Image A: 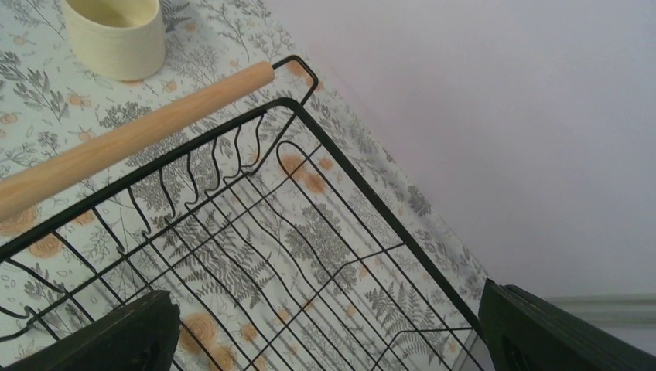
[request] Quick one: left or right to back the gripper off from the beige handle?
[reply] right
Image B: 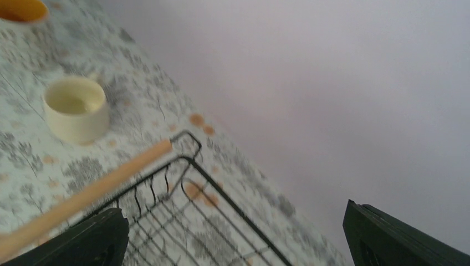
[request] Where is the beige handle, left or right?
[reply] left
